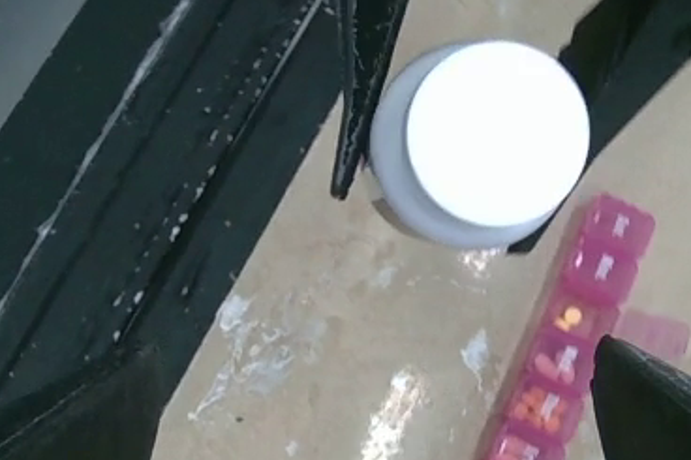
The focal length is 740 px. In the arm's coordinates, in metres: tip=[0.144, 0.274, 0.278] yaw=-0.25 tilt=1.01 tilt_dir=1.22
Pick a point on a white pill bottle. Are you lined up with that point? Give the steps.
White pill bottle: pixel (477, 147)
Going straight down, the gripper lands at: (309, 356)
Offset right in the picture ≈ 0.020 m
Offset up in the picture ≈ 0.042 m
Picture right, in the arm's axes = (cos(yaw), sin(yaw)) = (cos(-0.25), sin(-0.25)) = (0.969, -0.247)
Picture up, in the arm's axes = (-sin(yaw), cos(yaw)) = (0.247, 0.969)
Move = offset right * picture right + offset up * picture up = 0.020 * (0.969, -0.247) + 0.042 * (0.247, 0.969) = (0.030, 0.036) m
Goal = tip + move = (0.144, 0.274) + (0.030, 0.036) = (0.174, 0.310) m
Distance to move = sqrt(0.030^2 + 0.036^2) = 0.047 m
Lined up (within 0.02 m)? 0.047 >= 0.02, so no
